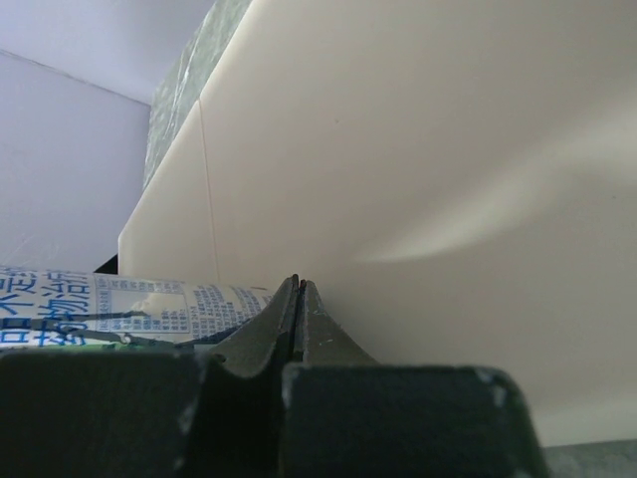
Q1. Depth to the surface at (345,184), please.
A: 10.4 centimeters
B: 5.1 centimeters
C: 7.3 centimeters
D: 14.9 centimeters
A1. D

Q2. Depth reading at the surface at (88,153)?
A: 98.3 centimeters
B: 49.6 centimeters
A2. B

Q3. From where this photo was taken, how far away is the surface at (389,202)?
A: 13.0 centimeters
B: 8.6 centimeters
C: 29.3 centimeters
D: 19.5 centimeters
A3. A

